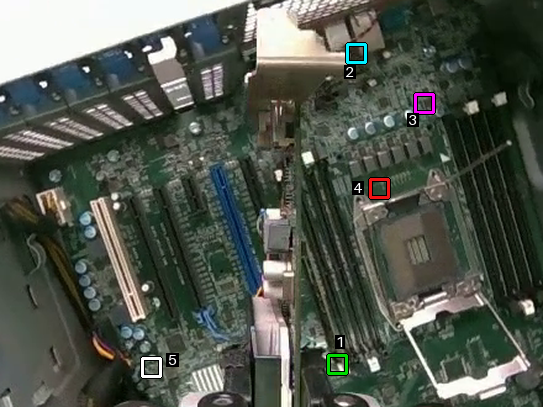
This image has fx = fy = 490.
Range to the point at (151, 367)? 332mm.
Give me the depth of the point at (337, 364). 342mm.
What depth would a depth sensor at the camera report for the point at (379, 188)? 344mm.
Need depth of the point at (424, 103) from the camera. 345mm.
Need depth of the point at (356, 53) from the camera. 314mm.
